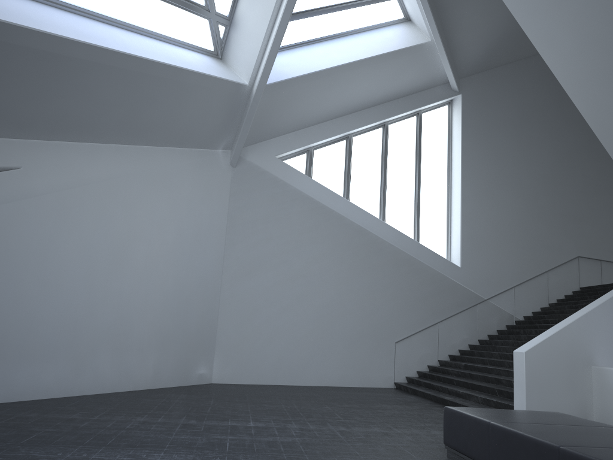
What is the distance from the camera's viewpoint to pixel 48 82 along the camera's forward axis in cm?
830

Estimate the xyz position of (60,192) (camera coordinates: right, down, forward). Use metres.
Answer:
(-4.22, -0.64, 9.13)

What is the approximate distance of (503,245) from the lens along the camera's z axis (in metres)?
17.5

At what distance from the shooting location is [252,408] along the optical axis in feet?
30.3

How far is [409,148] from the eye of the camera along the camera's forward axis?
1735 cm

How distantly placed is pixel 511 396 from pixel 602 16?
684cm

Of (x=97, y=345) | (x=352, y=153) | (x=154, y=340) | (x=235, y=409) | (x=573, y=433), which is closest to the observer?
(x=573, y=433)

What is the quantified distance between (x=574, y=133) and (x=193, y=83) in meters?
15.1

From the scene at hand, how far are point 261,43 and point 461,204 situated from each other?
8.70 meters

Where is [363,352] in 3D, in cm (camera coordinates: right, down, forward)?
(158, 342, 1485)

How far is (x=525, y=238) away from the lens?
17962mm

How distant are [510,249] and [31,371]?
47.6 ft

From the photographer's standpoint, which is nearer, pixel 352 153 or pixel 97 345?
pixel 97 345

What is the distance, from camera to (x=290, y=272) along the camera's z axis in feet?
47.1

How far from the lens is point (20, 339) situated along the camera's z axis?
8.36 meters

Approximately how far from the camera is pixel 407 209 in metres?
17.0

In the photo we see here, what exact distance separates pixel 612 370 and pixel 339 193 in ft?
29.3

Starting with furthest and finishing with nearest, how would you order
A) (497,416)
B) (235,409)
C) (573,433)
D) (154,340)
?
(154,340) > (235,409) > (497,416) > (573,433)

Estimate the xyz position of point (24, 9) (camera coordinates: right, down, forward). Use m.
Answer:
(-4.14, -3.24, 7.80)

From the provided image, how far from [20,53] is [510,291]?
15203mm

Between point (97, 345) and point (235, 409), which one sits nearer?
point (235, 409)

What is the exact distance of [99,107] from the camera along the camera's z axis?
9494mm

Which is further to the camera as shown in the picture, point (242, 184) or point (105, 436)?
point (242, 184)
